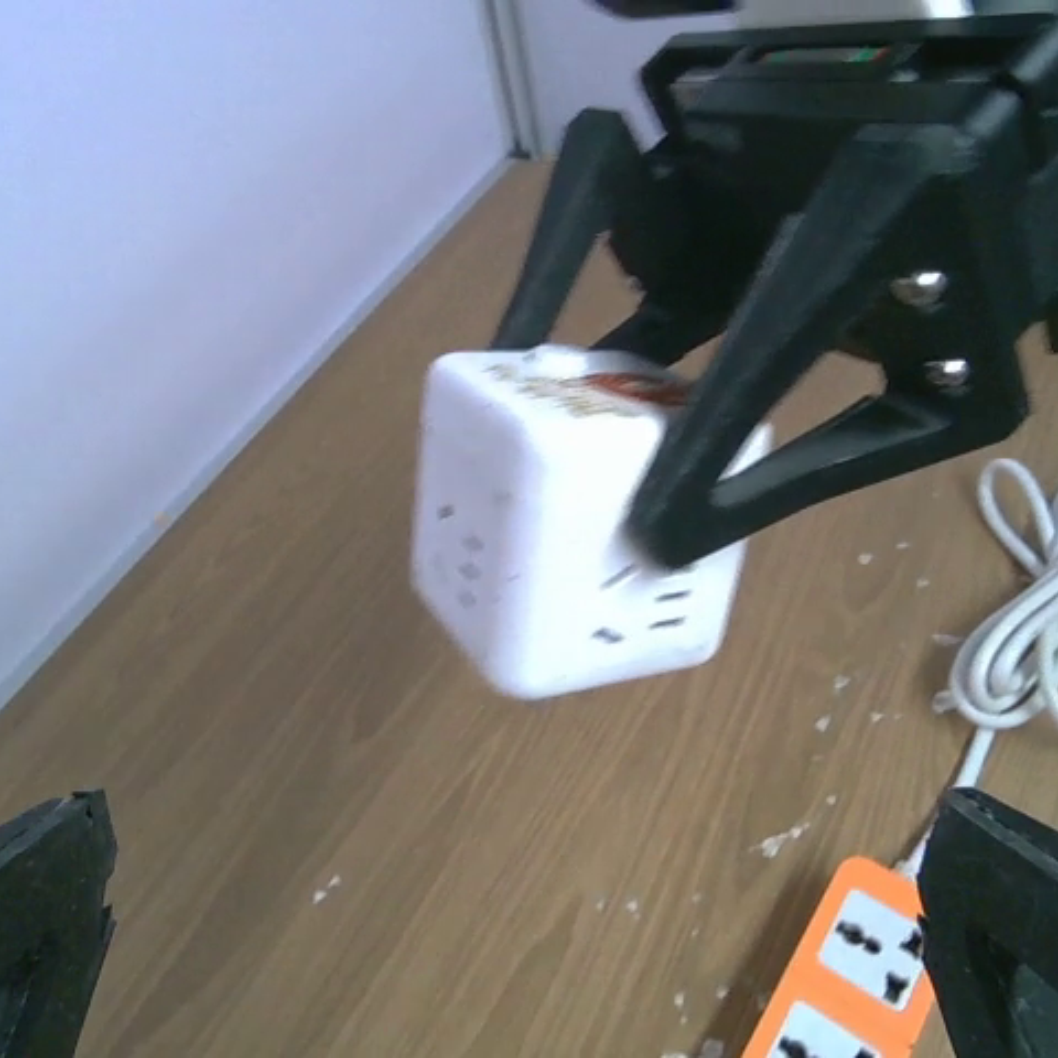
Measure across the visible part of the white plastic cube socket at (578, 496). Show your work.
True span ~ 7.4 cm
Opposite edges: (578, 349), (578, 688)
Span in pixels = 688 - 349 = 339 px
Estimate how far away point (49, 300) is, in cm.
51.6
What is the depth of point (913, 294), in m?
0.151
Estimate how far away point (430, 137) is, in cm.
77.1
